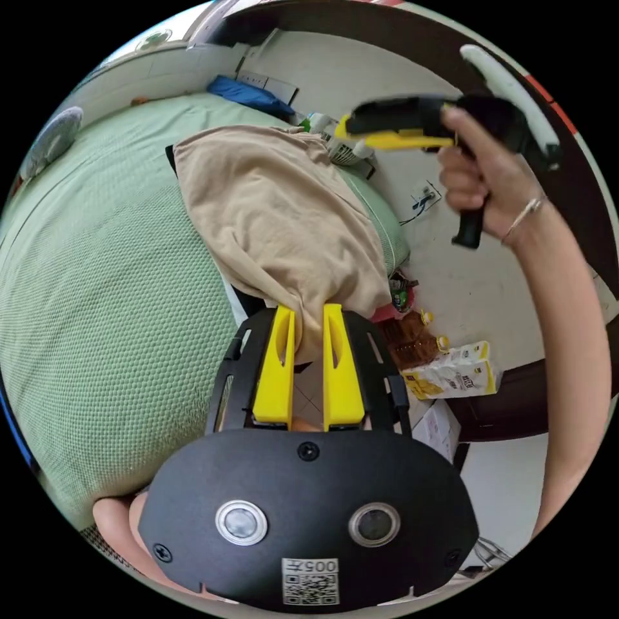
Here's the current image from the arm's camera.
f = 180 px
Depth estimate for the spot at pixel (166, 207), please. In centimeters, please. 22.1 cm
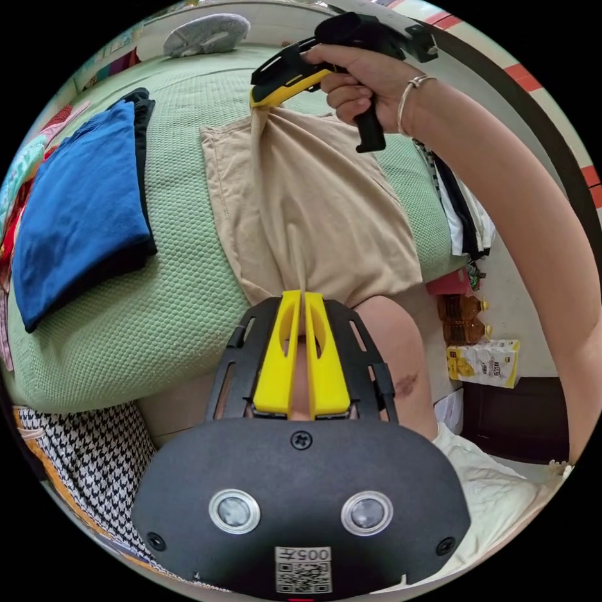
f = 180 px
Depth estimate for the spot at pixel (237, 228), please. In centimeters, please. 21.6 cm
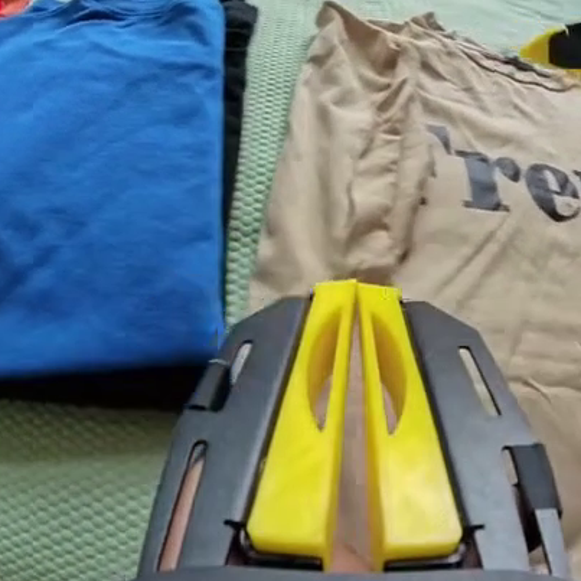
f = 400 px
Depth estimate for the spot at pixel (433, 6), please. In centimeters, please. 47.7 cm
